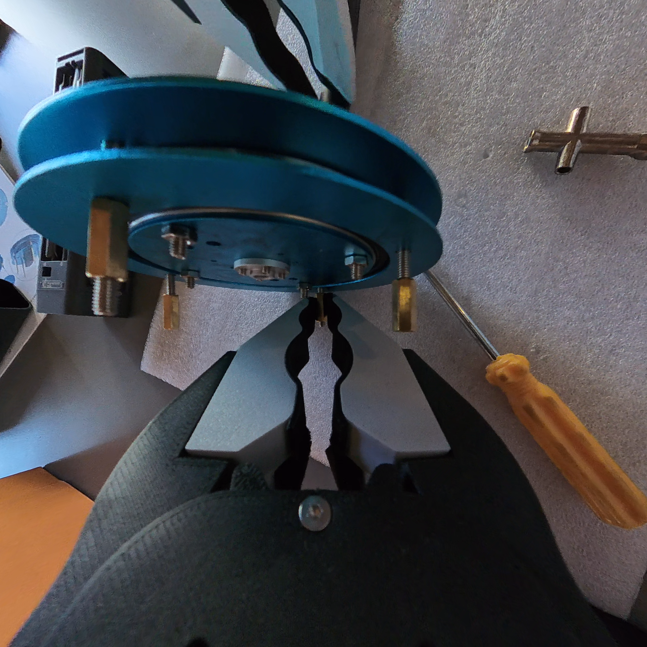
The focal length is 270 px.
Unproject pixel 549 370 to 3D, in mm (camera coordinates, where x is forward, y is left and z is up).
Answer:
(120, -100, -21)

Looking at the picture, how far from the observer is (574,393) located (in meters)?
0.12

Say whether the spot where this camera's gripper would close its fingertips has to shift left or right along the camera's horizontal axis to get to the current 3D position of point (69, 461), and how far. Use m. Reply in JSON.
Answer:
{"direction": "left", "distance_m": 0.205}

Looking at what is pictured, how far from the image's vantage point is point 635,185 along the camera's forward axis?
0.370ft

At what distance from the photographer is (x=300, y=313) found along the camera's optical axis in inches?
4.58

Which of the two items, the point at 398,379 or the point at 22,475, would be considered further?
the point at 22,475

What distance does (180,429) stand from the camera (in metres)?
0.07

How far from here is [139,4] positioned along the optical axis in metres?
0.21

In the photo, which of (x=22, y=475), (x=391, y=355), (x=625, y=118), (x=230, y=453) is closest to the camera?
(x=230, y=453)

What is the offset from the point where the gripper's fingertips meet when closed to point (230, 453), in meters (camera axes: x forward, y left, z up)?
(-0.089, 0.021, -0.045)

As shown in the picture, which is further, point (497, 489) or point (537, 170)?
point (537, 170)

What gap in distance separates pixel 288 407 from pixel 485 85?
0.569 ft

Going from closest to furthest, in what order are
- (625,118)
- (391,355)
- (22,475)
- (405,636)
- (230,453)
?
(405,636)
(230,453)
(391,355)
(625,118)
(22,475)

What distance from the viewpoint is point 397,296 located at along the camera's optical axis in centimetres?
7.9

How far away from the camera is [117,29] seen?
218 millimetres

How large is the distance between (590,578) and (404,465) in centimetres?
13.0

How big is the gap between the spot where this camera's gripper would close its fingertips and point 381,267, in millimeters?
57

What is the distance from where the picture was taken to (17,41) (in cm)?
26.0

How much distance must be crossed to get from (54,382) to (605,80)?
39.6cm

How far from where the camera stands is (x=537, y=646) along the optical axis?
3.7 centimetres

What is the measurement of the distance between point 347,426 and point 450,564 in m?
0.03

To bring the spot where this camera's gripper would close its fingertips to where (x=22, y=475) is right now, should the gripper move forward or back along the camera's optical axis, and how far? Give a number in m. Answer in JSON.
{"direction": "forward", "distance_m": 0.060}

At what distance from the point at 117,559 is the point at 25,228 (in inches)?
12.99

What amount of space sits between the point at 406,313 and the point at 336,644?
0.07 metres

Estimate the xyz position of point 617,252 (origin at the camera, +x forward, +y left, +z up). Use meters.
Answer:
(0.114, -0.123, 0.030)

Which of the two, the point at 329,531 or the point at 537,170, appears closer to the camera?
the point at 329,531

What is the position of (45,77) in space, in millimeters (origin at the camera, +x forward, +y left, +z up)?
(245, 251, 222)
